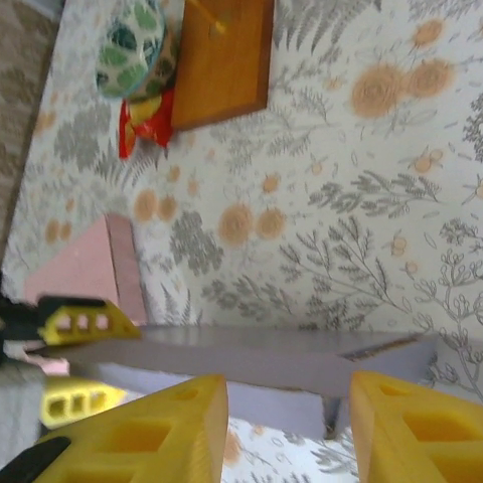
Operator: Check whether the paper box at (96, 266) sits less than 0.8 metres away from the jaw tips.
Robot: Yes
Operator: Determine how far the end effector tips are from the wooden block at (223, 67). Use m.
Robot: 0.379
